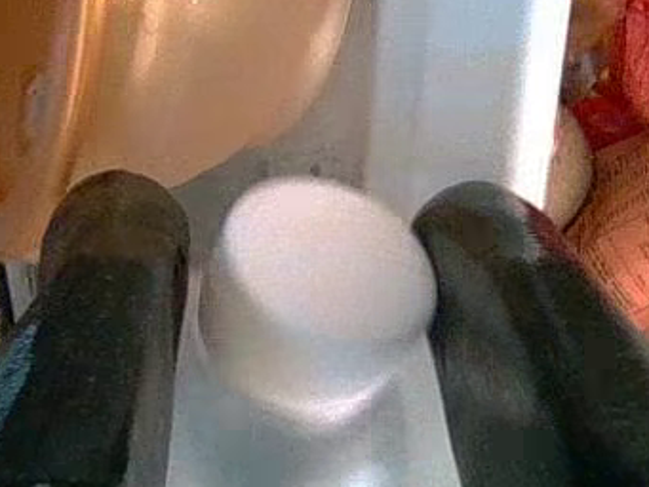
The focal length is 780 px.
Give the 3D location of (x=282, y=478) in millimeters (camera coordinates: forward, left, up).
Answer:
(101, 6, -30)

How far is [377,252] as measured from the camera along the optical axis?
0.093 meters

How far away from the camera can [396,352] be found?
8.9 centimetres

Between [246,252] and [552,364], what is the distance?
3.8 centimetres

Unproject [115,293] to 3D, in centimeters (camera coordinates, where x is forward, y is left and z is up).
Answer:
(7.2, 2.0, -0.5)

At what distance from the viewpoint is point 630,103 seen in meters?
0.242

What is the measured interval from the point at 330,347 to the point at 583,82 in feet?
0.606

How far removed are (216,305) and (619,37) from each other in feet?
0.591

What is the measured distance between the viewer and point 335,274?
3.56 inches

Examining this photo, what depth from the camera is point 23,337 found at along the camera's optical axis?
0.066 meters

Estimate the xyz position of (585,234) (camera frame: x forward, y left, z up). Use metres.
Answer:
(0.261, -0.085, 0.003)

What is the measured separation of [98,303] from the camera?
70 millimetres

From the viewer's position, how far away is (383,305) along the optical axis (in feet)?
0.292

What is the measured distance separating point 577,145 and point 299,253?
0.184 m

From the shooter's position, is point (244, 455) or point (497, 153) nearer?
point (244, 455)

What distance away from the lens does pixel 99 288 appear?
2.86 inches

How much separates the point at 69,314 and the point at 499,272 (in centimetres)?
4.3

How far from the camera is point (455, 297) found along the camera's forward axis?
0.290ft
